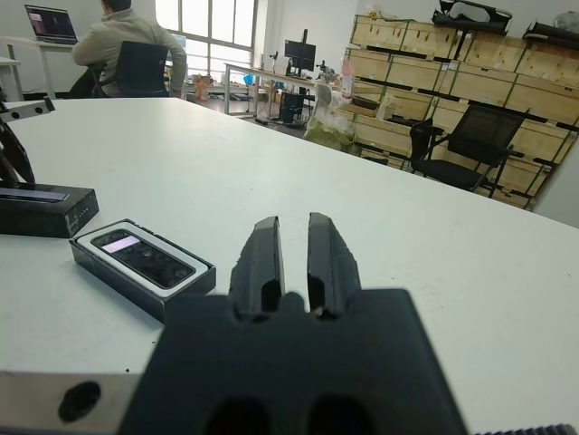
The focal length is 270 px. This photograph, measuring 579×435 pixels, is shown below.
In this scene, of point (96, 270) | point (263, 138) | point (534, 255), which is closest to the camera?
point (96, 270)

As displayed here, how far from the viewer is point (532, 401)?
0.184 meters

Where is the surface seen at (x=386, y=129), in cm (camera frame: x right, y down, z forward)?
(84.9, -99.7, 259.4)

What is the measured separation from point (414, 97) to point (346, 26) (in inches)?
65.57

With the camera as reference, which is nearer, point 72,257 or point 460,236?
point 72,257

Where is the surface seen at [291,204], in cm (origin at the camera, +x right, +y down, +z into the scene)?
(-1.0, -4.0, 38.0)

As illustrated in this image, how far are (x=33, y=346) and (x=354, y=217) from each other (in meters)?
0.338

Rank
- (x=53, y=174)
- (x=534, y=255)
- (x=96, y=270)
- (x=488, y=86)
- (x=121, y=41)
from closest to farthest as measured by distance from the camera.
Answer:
(x=96, y=270), (x=53, y=174), (x=534, y=255), (x=121, y=41), (x=488, y=86)

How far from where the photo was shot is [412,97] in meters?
2.543

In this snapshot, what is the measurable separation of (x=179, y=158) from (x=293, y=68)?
11.907ft

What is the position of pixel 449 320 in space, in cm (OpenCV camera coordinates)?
(13.4, 7.9, 24.0)

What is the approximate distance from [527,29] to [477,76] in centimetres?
43.3

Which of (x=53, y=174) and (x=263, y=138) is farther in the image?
(x=263, y=138)

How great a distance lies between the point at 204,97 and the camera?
3.609 m

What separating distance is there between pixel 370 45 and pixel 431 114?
37.25 inches

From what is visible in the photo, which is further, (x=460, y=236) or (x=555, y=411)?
(x=460, y=236)

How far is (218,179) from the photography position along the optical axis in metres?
0.407

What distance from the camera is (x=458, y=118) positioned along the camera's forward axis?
236.5 centimetres

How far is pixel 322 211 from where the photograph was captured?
0.377 meters

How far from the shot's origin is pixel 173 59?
1.883m

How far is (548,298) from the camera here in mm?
296

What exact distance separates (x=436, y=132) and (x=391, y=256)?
218.0 cm

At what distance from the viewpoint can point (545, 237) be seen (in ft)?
1.440
